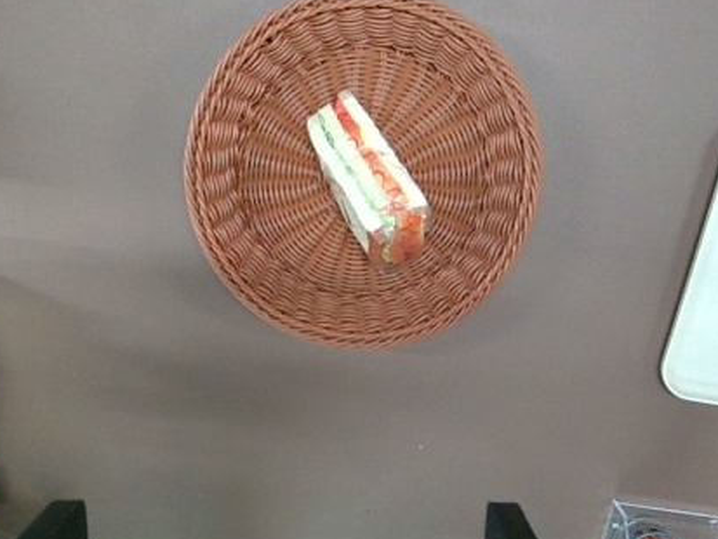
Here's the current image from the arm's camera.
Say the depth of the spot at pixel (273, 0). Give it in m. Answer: around 0.584 m
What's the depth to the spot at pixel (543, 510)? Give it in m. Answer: around 0.685 m
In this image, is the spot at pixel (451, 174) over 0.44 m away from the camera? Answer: yes
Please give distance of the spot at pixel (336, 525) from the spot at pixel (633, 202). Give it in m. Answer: around 0.432 m
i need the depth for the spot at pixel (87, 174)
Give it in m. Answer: around 0.615 m
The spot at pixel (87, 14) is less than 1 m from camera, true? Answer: yes
